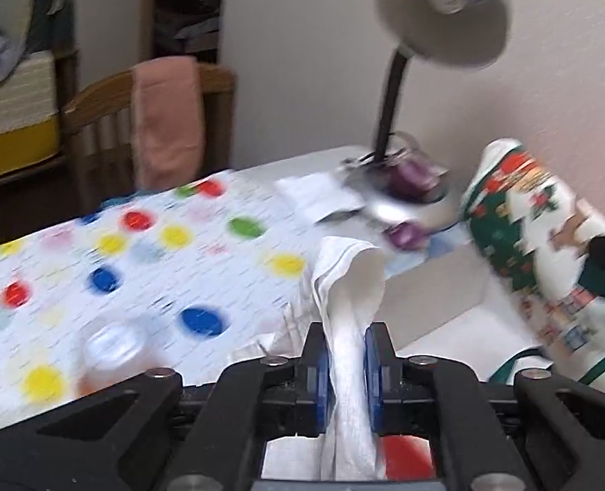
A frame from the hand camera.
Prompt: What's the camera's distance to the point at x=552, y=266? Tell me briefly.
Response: Its depth is about 254 millimetres.

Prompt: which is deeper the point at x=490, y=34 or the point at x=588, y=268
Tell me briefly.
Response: The point at x=490, y=34 is more distant.

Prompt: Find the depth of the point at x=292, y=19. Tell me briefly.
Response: Maybe 1022 millimetres.

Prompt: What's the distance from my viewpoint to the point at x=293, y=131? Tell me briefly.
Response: Approximately 1141 millimetres.

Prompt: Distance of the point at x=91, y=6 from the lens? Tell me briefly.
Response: The point at x=91, y=6 sits about 1824 millimetres away.

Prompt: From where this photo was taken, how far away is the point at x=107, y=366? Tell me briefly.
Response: I'd estimate 251 millimetres.

